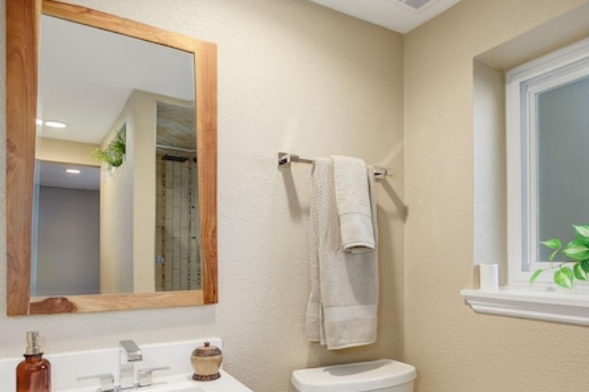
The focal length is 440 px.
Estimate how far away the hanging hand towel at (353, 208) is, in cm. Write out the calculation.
Endpoints: (348, 156), (357, 249)
Physical size ≈ 33.5 cm
Size in pixels = √((357 − 348)² + (249 − 156)²) = 93 px
Distance = focal length × physical size / size in pixels = 440 × 33.5 / 93 = 158.5 cm
